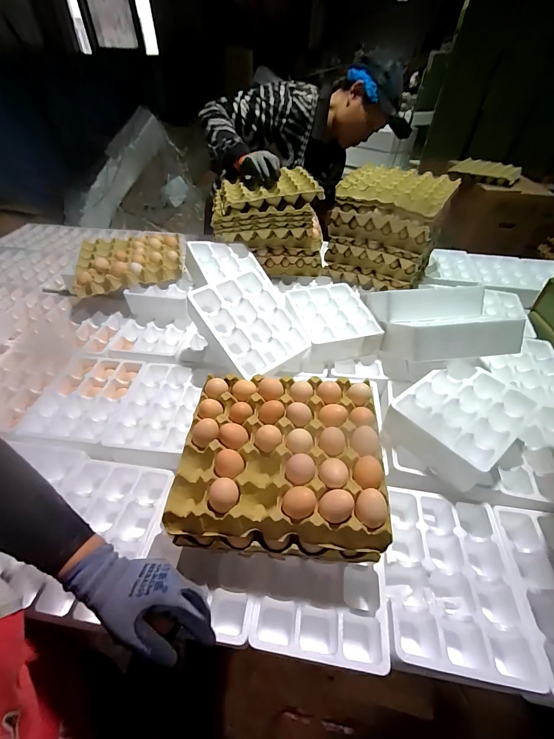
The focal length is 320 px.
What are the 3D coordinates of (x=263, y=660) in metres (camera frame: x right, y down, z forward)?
(-0.048, 1.014, 1.042)

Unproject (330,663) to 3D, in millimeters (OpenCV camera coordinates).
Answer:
(67, 374, 379)

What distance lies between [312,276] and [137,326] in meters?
0.578

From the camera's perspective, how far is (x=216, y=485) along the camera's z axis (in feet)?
1.383

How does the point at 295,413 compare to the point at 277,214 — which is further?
the point at 277,214

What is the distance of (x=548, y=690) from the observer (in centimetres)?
35.8

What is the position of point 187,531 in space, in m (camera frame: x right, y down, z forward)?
(-0.120, 0.218, 0.412)

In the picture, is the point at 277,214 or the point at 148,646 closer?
the point at 148,646

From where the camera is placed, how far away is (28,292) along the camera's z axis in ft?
3.537

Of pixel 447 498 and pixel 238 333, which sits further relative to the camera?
pixel 238 333

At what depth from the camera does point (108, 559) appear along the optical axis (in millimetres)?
366

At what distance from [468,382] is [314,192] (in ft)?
2.131

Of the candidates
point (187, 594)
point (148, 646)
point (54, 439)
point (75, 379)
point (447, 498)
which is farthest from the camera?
point (75, 379)

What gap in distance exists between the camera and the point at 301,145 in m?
1.170

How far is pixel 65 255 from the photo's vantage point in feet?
4.390

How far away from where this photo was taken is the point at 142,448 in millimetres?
616

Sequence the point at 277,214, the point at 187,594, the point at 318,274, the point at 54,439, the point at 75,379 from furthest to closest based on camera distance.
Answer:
1. the point at 318,274
2. the point at 277,214
3. the point at 75,379
4. the point at 54,439
5. the point at 187,594

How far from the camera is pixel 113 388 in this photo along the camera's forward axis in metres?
0.754

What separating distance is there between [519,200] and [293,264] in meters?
1.193

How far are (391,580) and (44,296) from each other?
123.7cm

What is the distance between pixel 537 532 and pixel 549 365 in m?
0.491

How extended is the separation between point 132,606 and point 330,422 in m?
0.348

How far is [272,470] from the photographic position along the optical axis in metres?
0.486
